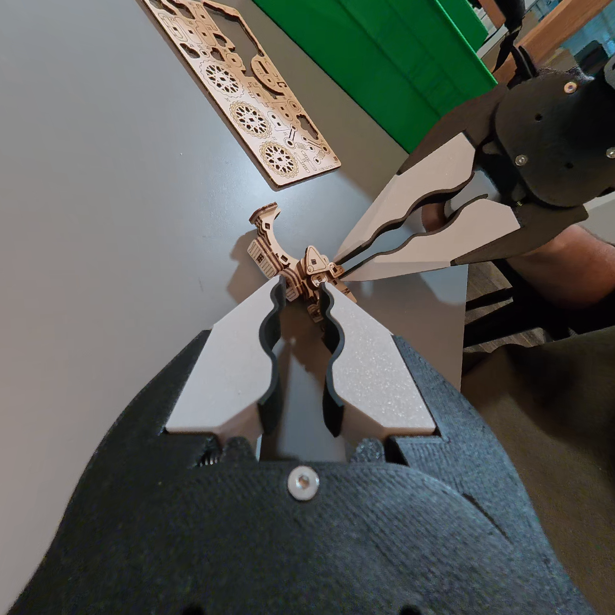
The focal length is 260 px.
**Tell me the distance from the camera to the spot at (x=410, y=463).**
Close to 0.058 m.

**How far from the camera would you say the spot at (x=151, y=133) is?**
Around 0.155 m.

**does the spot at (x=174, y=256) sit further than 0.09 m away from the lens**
yep

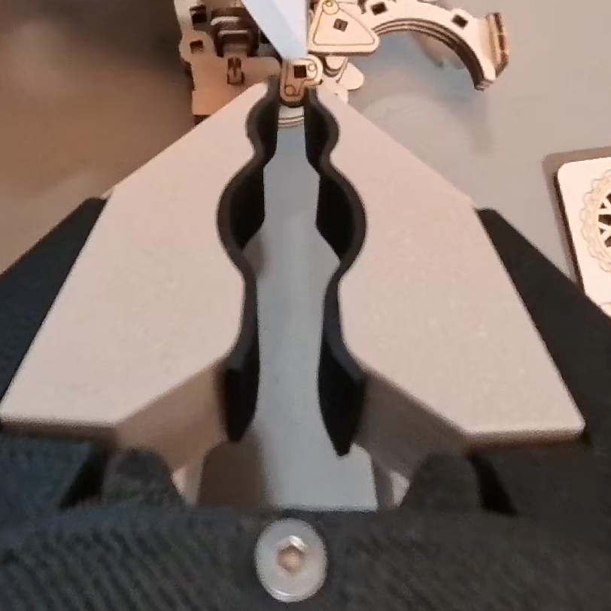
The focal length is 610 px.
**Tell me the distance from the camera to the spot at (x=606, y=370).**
Close to 0.075 m.

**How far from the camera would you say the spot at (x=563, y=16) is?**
Around 0.171 m.

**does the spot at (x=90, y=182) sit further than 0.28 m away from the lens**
nope

